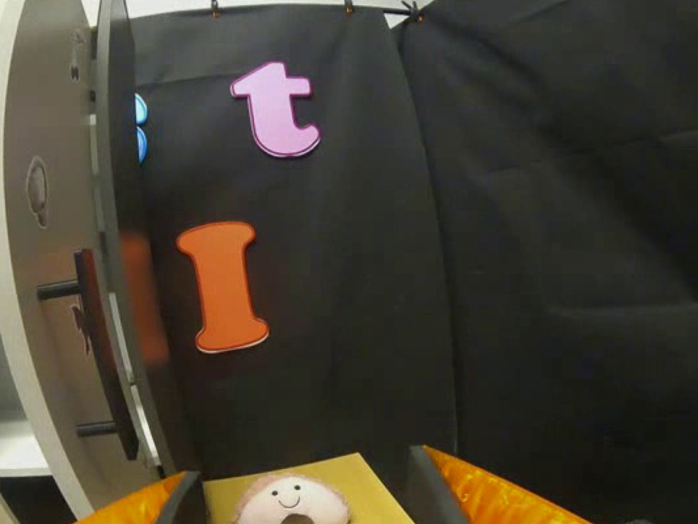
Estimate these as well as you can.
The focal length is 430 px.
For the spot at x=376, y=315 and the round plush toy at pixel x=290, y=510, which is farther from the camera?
spot at x=376, y=315

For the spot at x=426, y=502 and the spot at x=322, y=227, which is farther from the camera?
spot at x=322, y=227

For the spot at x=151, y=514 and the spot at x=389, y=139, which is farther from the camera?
spot at x=389, y=139

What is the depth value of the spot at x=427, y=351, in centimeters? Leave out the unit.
106.1

